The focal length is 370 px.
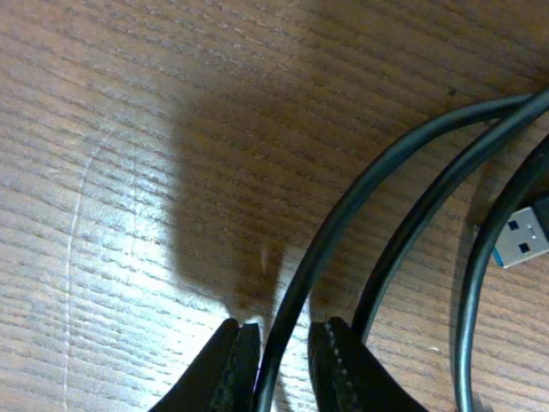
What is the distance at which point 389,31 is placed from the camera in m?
0.083

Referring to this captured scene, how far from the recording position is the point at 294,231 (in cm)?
9.5

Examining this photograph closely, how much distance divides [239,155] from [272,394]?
6.4 cm

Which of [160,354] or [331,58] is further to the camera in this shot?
[160,354]

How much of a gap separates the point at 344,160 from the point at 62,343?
9.1 centimetres

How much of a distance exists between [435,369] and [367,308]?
3.3 centimetres

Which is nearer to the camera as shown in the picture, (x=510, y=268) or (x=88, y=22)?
(x=88, y=22)

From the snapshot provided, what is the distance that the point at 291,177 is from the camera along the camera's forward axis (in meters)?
0.091

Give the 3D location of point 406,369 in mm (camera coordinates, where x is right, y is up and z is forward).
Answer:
(39, -49, 109)

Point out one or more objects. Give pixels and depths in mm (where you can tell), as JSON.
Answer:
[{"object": "black cable", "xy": [342, 214]}, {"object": "blue-tipped USB plug", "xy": [524, 234], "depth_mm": 95}]

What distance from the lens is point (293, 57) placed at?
8.4cm

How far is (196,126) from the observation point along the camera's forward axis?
0.286ft

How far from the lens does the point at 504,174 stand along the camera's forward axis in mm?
93

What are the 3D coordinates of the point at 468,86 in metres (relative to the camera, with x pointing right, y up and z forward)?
(0.046, 0.028, 0.086)

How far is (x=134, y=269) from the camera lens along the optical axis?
0.097m

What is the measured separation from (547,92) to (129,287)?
113 millimetres

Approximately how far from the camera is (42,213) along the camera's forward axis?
92 millimetres
